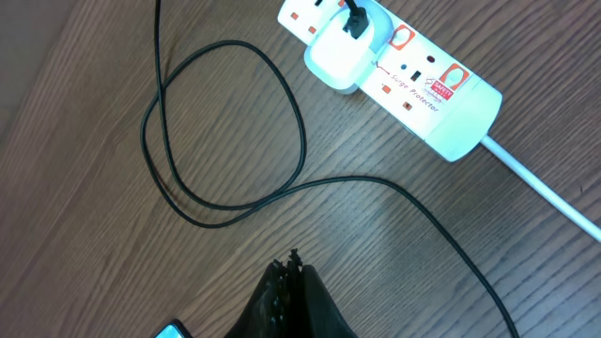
Q1. From where this photo was taken, how far away is the spot at pixel (142, 67), in mm?
A1. 361

Q2. So is the spot at pixel (17, 68) further from the camera than 900 mm, would you say? Answer yes or no.
A2. No

Q3. Measure the spot at pixel (142, 67) to the spot at pixel (16, 222), straight line. Report lengths in mm.
A3. 318

Q4. quick q: the spot at pixel (370, 247) under 200 mm from the cam? Answer yes or no.
A4. No

